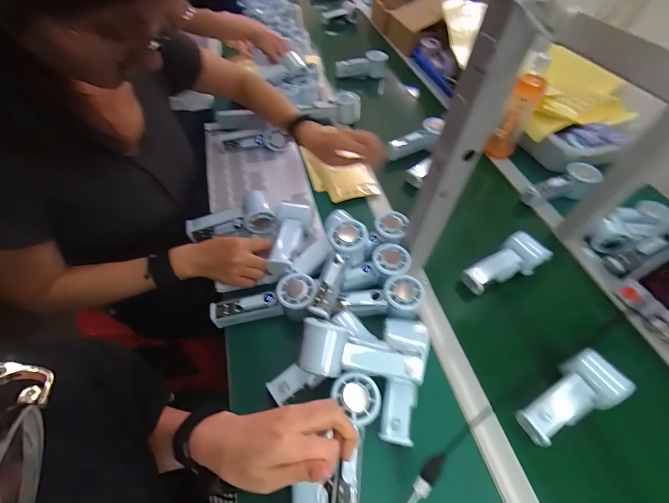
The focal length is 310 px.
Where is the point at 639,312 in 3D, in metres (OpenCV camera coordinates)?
(0.504, 0.100, 0.521)

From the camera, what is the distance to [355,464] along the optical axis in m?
0.349

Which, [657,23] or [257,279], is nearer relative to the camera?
[257,279]

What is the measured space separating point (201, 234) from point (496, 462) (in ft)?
1.779

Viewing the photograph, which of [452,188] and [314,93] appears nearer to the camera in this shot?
[452,188]

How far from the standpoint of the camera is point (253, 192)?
56.9cm

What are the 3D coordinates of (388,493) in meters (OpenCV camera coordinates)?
(0.062, 0.275, 0.359)

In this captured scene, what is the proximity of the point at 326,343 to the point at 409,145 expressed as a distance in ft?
1.824

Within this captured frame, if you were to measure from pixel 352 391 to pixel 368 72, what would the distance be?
3.389ft

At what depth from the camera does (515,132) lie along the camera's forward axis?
726mm

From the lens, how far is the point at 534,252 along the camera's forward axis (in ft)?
1.802

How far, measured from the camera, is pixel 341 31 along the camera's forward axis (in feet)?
4.660

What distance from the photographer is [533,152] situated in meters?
0.737

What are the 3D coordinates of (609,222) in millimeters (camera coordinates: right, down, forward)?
(501, -52, 574)

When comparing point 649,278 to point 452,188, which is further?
point 649,278

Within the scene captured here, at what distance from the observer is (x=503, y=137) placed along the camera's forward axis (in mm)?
740

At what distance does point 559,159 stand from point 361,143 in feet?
1.549

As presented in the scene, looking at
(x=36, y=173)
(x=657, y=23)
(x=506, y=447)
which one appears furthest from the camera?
(x=657, y=23)

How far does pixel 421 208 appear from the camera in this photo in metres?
0.461

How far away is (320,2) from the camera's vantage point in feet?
4.991

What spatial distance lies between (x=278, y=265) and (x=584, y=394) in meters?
0.452

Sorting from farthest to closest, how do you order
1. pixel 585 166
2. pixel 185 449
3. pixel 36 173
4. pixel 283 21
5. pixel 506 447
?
1. pixel 283 21
2. pixel 585 166
3. pixel 36 173
4. pixel 506 447
5. pixel 185 449

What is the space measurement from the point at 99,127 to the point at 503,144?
792 mm
